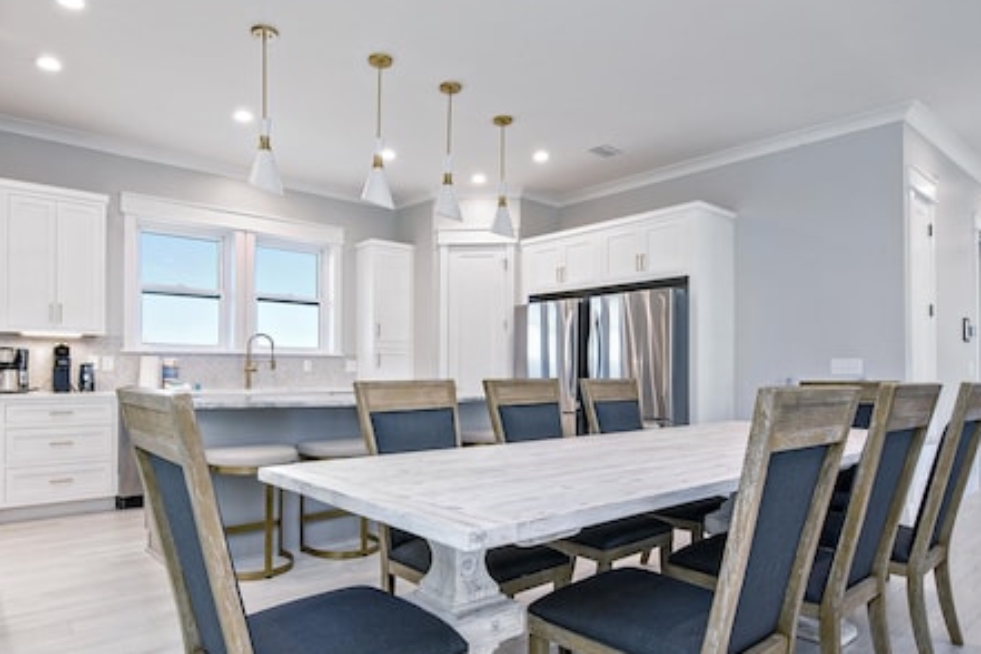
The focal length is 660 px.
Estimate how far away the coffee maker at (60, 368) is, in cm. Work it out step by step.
Opposite edges: (60, 343), (62, 393)
Real span ≈ 34.3 cm
Apparent span = √((62 − 60)² + (393 − 343)²) = 50 px
Depth = focal length × real span ÷ apparent span = 660 × 34.3 ÷ 50 = 452.8 cm
